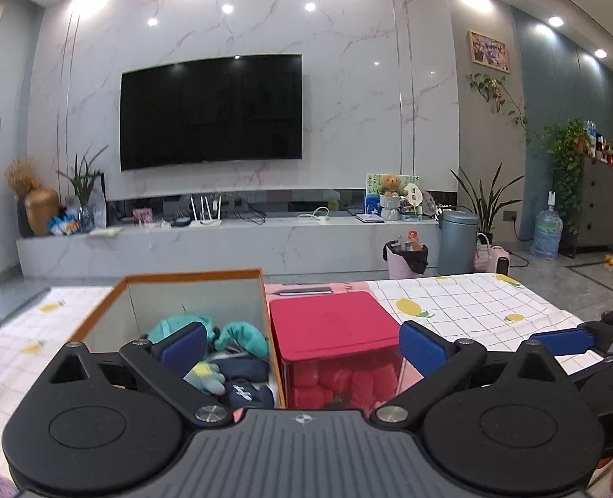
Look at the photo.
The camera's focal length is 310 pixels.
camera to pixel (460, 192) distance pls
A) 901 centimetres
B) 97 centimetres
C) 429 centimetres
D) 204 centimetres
D)
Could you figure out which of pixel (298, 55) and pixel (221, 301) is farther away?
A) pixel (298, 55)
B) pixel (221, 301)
A)
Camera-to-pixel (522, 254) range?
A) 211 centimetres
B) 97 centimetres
A)
